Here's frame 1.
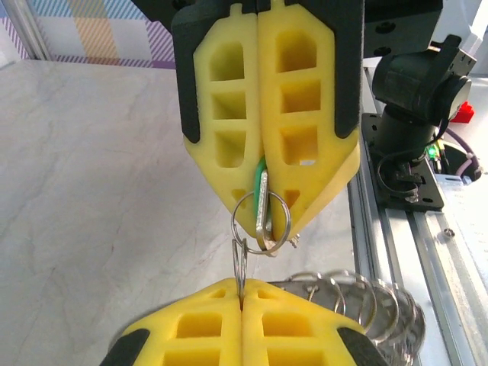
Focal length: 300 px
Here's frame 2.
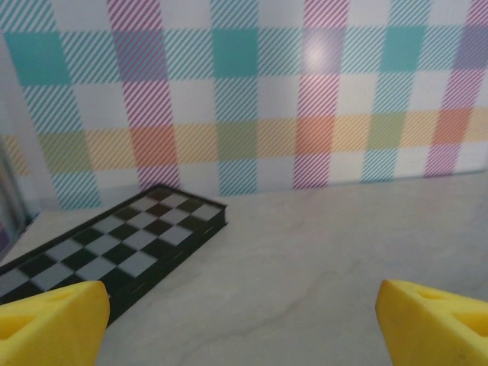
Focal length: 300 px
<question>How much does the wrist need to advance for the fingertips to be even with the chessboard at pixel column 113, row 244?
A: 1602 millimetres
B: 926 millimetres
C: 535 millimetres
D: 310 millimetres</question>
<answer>D</answer>
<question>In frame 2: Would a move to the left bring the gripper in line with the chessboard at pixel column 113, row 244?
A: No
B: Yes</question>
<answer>B</answer>
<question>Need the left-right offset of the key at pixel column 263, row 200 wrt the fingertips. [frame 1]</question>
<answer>right: 6 millimetres</answer>
